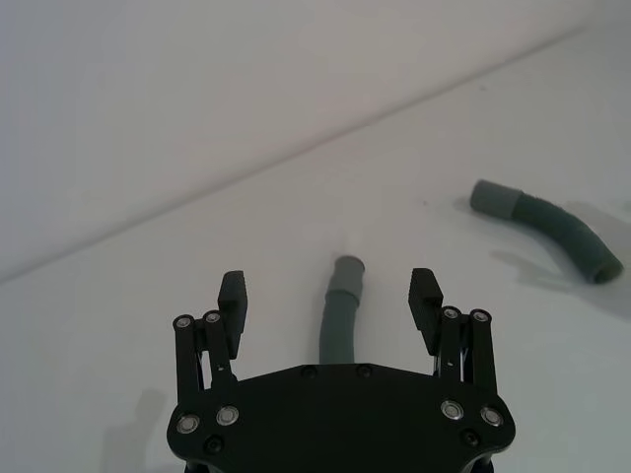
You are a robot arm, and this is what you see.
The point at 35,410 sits 0.232 meters from the camera.
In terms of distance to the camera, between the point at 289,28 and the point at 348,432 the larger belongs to the point at 289,28.
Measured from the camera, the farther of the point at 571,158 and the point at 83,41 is the point at 571,158.
